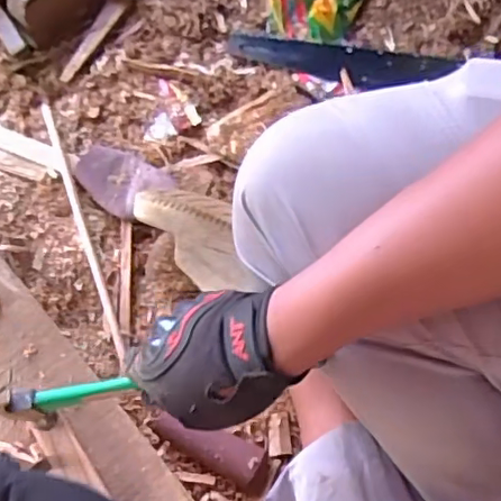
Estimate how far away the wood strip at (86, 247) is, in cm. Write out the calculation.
Opposite edges: (41, 102), (124, 364)
True span ≈ 28.2 cm
Apparent span = √((124 - 41)² + (364 - 102)²) = 275 px
Focal length ≈ 630 px
Depth = focal length × true span / apparent span = 630 × 28.2 / 275 = 64.6 cm
